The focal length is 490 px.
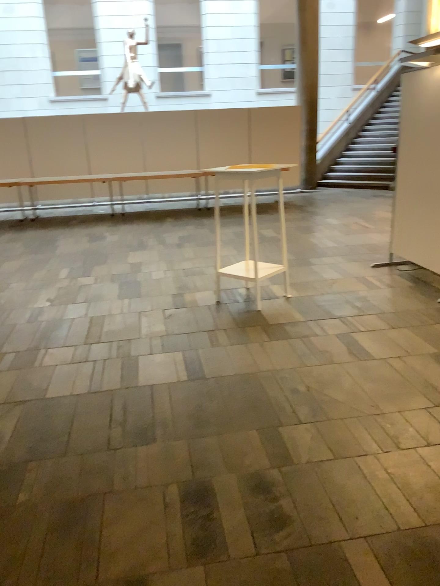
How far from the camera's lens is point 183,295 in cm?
466

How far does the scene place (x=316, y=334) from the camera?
365cm

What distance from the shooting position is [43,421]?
8.82ft

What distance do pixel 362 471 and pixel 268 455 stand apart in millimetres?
432

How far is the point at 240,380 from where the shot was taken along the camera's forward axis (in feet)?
9.94

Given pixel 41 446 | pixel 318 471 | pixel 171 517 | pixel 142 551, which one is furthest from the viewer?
pixel 41 446

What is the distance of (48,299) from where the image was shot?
470 centimetres

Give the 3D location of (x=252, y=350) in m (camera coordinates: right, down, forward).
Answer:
(0.22, 0.41, 3.44)

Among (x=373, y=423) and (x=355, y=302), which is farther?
(x=355, y=302)

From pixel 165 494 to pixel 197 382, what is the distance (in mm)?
977

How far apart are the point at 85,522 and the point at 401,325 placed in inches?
106

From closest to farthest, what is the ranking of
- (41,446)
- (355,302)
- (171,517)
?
(171,517) → (41,446) → (355,302)

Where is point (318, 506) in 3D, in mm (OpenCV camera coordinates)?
(401, 882, 2006)

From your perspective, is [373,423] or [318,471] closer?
[318,471]

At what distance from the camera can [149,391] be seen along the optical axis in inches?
116

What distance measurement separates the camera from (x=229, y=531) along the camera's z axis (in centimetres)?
190

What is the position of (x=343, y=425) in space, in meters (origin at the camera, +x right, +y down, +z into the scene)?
(0.63, 0.70, 2.52)

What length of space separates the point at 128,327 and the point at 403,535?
265 centimetres

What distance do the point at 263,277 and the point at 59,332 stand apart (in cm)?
207

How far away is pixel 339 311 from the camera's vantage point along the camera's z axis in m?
4.07

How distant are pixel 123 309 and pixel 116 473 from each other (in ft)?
7.46

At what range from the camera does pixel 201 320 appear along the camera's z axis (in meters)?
4.04
